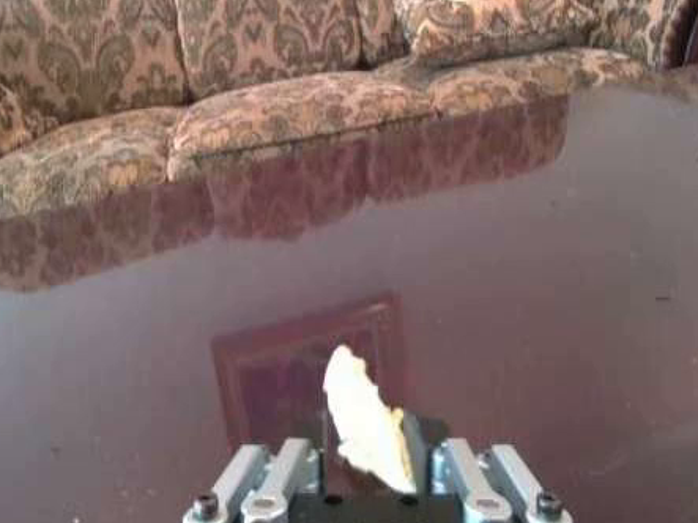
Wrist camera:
Question: Can you tell how far point <37, 426> is from the camera (cm)? Round it. Return JSON.
Answer: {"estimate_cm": 28}

Question: Range to point <631, 506> (cm)? Round it. Return JSON.
Answer: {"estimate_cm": 20}

Question: How far from the camera would you say point <21, 307> is (cm)? Round it. Return JSON.
Answer: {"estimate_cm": 40}

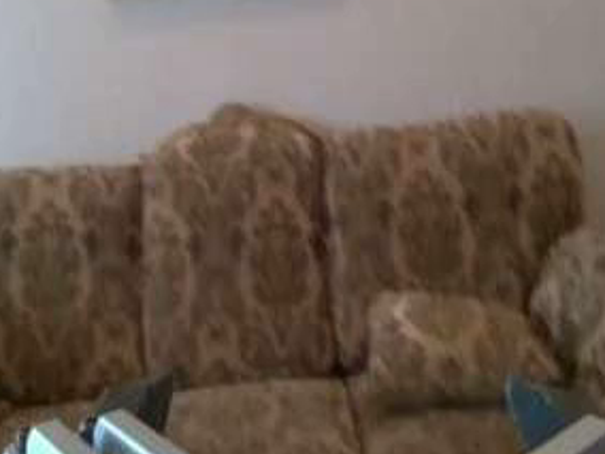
Question: Can you tell how far point <589, 335> is from the camera (cm)? Round it. Return JSON.
Answer: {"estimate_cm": 156}

Question: Range to point <267, 316> (cm)? Round it. Return JSON.
Answer: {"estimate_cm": 194}

Question: How far from the camera would you say point <260, 75> is (cm)? Round it. Return JSON.
Answer: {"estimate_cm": 224}

